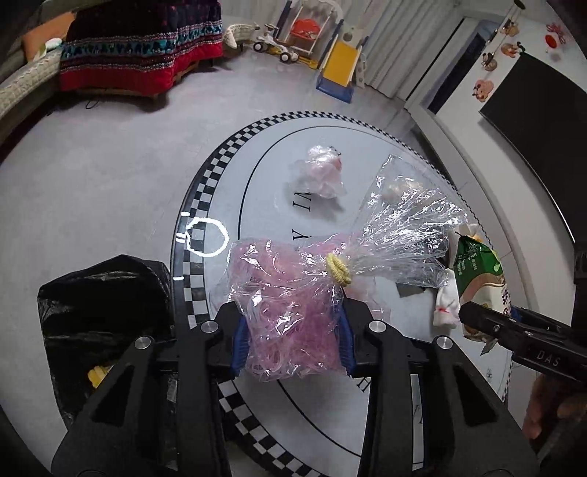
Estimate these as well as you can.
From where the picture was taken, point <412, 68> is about 97.4 in away.
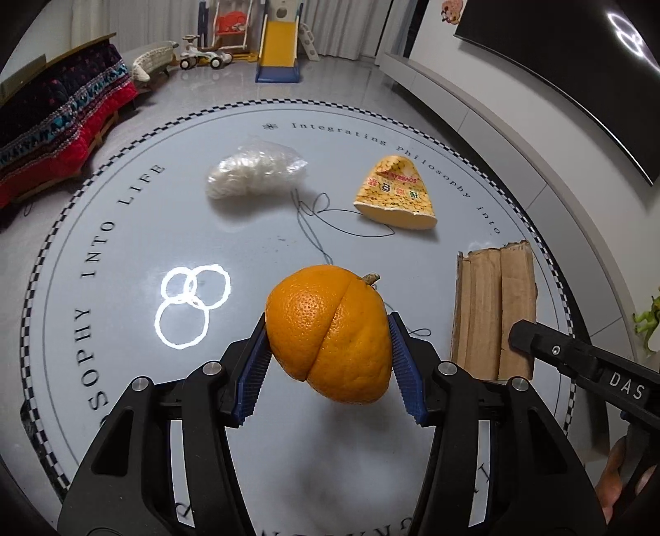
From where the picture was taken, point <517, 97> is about 37.4 in away.
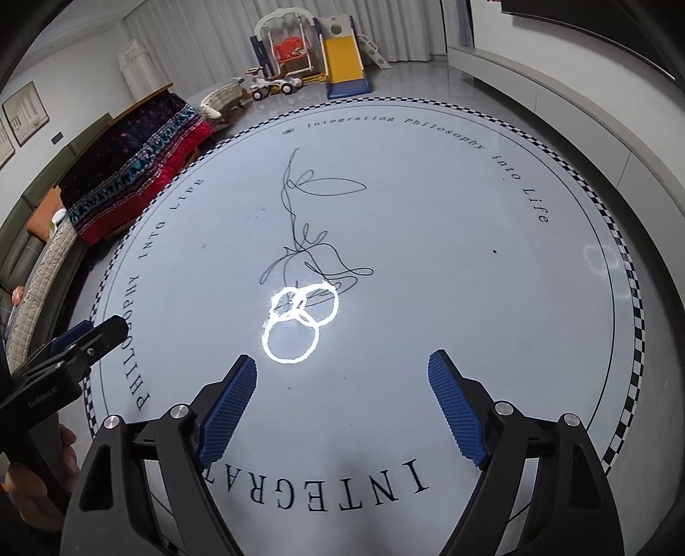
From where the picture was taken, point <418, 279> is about 8.0 in away.
